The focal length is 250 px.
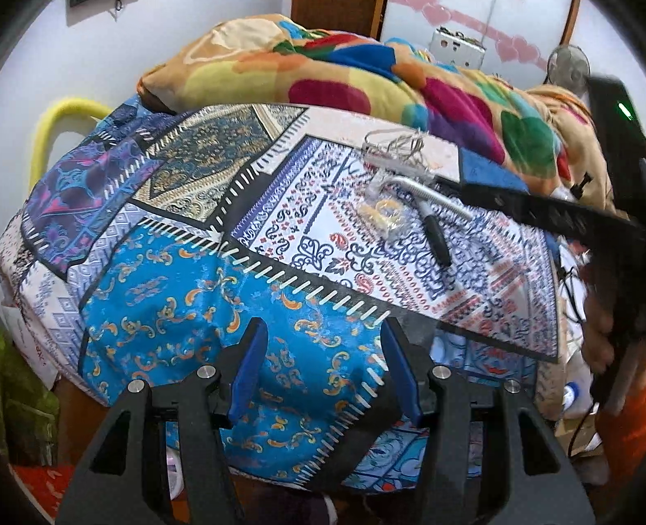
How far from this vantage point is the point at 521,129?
0.31 meters

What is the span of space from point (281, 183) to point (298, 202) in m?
0.03

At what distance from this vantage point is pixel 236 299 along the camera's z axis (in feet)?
0.55

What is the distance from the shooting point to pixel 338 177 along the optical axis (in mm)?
238

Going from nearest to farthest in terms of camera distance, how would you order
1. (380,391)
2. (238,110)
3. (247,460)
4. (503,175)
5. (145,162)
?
(380,391) < (247,460) < (145,162) < (503,175) < (238,110)

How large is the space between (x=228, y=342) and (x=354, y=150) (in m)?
0.23

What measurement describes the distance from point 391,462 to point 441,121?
0.46 metres

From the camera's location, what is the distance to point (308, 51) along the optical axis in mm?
433

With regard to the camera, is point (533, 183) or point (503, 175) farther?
point (533, 183)

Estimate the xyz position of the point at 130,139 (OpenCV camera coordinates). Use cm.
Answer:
(-25.8, -16.4, 23.2)

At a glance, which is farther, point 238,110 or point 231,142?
point 238,110

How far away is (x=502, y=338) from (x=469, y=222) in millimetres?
120

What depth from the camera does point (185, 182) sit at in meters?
0.23

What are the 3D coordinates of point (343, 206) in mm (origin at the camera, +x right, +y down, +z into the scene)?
(18, -50, 219)

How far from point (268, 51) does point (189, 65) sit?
17.8 centimetres

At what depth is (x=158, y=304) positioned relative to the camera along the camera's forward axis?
158 millimetres

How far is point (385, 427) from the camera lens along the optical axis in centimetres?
15.7

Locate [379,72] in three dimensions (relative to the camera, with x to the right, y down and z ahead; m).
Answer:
(0.103, -0.346, 0.354)

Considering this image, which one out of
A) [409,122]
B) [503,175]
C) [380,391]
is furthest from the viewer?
[409,122]

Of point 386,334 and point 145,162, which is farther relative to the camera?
point 145,162

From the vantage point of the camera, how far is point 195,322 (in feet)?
0.51

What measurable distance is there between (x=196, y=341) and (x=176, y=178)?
18.2 centimetres

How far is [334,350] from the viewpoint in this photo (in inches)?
6.11
